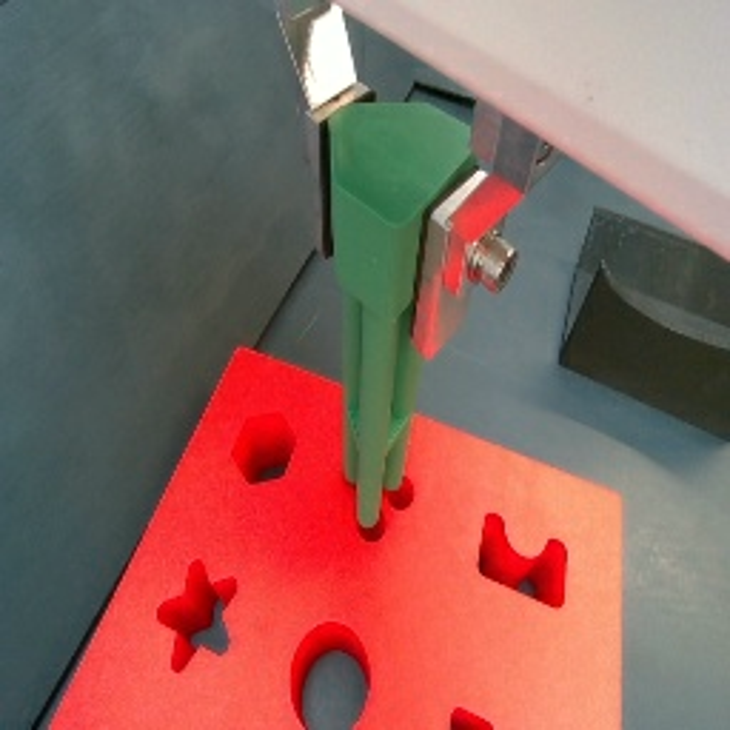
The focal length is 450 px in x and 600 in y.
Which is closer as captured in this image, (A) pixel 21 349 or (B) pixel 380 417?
(B) pixel 380 417

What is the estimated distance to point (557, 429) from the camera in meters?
0.309

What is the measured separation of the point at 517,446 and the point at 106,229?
0.284 metres

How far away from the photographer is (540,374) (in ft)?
1.083

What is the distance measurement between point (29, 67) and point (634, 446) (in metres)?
0.414

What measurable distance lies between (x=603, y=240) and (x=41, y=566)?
418 millimetres

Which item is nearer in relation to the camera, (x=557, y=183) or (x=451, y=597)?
(x=451, y=597)

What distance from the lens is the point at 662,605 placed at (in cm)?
25.6

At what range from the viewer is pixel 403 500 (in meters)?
0.249

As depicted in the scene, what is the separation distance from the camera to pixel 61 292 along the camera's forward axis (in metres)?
0.252

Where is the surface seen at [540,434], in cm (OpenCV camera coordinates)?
(12.7, 3.5, 30.7)

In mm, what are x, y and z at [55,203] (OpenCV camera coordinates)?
(-172, -71, 253)

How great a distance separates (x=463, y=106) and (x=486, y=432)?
309mm

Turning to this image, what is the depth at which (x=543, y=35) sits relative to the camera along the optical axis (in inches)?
2.64

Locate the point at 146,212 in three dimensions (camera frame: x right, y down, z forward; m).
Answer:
(-0.136, -0.076, 0.288)

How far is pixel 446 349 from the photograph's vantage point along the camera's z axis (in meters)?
0.341

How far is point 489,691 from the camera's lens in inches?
7.62

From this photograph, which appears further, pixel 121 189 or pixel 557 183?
pixel 557 183

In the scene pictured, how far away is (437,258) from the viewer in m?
0.118

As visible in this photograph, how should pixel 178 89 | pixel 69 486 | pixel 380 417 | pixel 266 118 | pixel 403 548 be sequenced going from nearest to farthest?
pixel 380 417 < pixel 403 548 < pixel 69 486 < pixel 178 89 < pixel 266 118

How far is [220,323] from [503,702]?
24.2 cm

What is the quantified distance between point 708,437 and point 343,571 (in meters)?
0.267

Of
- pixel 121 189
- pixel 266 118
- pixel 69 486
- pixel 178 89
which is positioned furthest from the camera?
pixel 266 118
